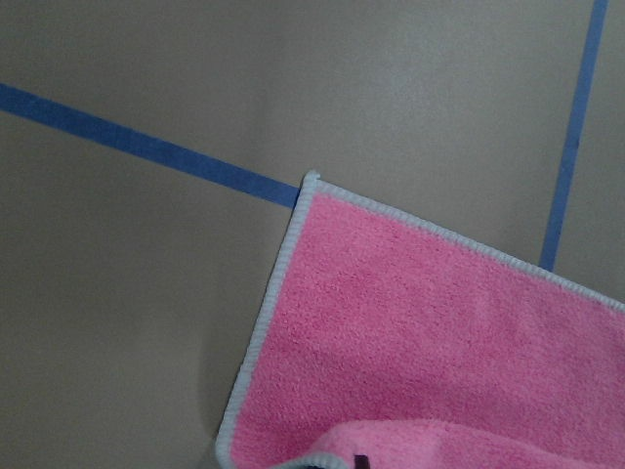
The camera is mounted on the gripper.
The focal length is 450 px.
Q1. Where along the depth axis is pixel x=463, y=258, counting from the camera? I need it in inches. A rough figure will do. Format: JSON
A1. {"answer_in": 9}

Q2. Depth reading at pixel x=547, y=435? I need it in inches. A rough figure will do. Format: JSON
A2. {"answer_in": 10}

Q3. How far does pixel x=1, y=160 sit from pixel x=53, y=415? I need it in inches. A rough figure will do. Format: JSON
A3. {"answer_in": 4}

